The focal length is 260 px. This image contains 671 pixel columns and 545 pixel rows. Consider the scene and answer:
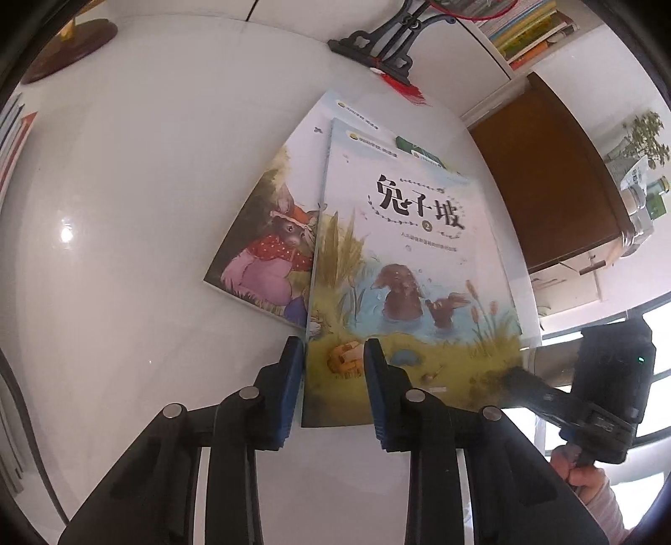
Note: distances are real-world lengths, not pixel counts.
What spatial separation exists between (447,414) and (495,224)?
1.276 feet

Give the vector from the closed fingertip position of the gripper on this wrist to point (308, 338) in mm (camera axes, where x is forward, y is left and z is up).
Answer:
(9, 13, 2)

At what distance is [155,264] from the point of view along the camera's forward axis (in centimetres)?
11.4

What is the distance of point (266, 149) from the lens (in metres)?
0.17

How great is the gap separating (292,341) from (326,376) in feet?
0.12

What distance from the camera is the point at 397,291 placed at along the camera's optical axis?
180 mm

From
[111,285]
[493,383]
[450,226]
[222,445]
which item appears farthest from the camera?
[450,226]

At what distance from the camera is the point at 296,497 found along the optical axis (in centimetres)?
11.2

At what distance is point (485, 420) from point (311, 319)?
0.10 metres

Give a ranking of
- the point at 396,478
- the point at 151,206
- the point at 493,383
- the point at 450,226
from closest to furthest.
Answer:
the point at 151,206
the point at 396,478
the point at 493,383
the point at 450,226

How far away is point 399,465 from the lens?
0.499ft

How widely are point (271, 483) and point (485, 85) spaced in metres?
0.70

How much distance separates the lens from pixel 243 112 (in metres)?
0.17

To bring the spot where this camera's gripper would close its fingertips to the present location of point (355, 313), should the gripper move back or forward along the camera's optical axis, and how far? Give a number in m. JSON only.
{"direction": "forward", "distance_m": 0.028}

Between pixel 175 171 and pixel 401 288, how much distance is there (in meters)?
0.17

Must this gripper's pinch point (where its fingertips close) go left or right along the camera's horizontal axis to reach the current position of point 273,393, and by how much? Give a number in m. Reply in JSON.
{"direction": "left", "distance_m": 0.020}

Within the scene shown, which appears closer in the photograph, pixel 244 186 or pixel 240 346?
pixel 240 346

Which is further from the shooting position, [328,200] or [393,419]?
[328,200]

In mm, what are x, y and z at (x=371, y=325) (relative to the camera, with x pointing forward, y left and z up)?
(160, -25, -30)

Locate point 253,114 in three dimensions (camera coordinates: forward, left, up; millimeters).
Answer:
(175, 66, 137)

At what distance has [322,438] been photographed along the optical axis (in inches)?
5.28

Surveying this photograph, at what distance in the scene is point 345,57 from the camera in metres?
0.29

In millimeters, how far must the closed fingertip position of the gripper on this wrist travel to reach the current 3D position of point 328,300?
31

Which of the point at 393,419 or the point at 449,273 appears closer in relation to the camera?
the point at 393,419

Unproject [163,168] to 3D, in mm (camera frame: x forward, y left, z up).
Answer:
(127, 107, 70)

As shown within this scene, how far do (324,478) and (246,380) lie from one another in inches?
3.20

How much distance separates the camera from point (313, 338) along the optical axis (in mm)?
141
